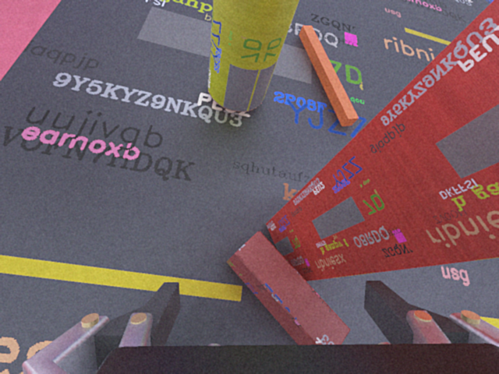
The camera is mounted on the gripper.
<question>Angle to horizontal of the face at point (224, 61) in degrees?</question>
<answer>90</answer>
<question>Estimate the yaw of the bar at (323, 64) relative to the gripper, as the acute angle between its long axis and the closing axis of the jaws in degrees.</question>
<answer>75</answer>
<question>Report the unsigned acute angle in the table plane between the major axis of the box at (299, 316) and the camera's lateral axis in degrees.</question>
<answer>46</answer>
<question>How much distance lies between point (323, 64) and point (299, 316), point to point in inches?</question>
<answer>9.4</answer>
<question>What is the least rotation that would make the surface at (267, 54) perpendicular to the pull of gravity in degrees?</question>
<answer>90</answer>
